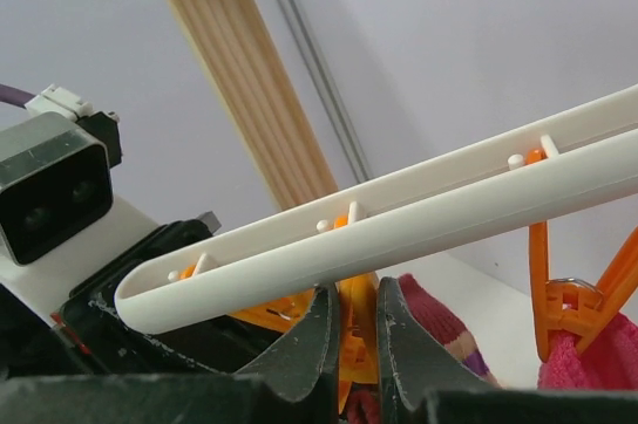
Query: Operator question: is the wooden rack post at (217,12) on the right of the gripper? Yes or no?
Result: No
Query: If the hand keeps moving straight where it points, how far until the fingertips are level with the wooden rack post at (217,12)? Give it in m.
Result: Still 0.194 m.
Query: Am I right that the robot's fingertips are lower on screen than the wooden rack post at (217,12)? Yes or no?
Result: Yes.
